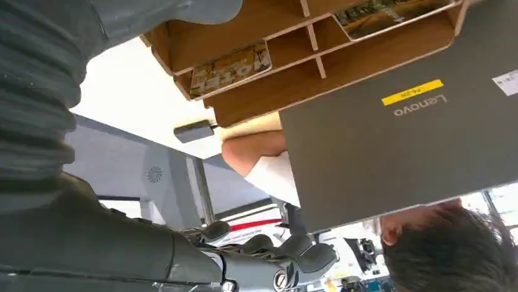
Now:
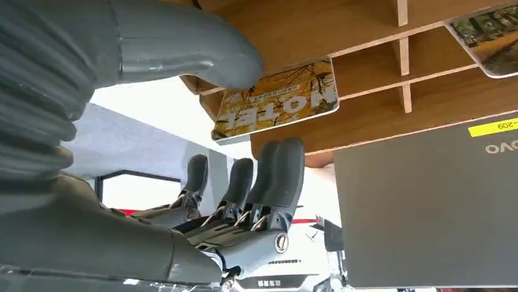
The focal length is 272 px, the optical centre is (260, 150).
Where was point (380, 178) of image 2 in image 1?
[322, 146]
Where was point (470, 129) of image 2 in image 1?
[383, 100]
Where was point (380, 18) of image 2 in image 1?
[293, 12]
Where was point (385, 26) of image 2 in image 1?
[297, 17]
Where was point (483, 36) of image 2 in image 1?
[350, 20]
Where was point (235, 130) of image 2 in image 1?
[205, 91]
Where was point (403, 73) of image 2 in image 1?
[314, 49]
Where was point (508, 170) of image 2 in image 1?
[410, 126]
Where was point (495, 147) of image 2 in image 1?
[400, 110]
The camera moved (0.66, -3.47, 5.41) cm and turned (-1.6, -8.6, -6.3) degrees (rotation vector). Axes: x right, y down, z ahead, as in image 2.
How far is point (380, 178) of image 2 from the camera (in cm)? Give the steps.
In image 1: (322, 146)
Lens distortion: small
Without the rotation = (322, 146) rotated by (1.6, 8.6, 6.3) degrees = (367, 148)
Shift in y = 148 - 178 = -30 px
Pixels from centre = 148 - 150 = -2 px
Depth = (focal length * move down - pixels from centre * move ahead) / shift = (272 * (-3.47) - (-2) * 5.41) / (-30) = (-943.84 - (-10.82)) / (-30) = -933.02 / (-30) = 31.1 cm
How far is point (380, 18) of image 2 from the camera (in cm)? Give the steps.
In image 1: (293, 12)
Lens distortion: small
Without the rotation = (293, 12) rotated by (1.6, 8.6, 6.3) degrees = (353, 4)
Shift in x = 353 - 380 = -27 px
Pixels from centre = 353 - 260 = 93 px
Depth = (focal length * move right - pixels from centre * move ahead) / shift = (272 * 0.66 - 93 * 5.41) / (-27) = (179.52 - 503.13) / (-27) = -323.61 / (-27) = 12.0 cm
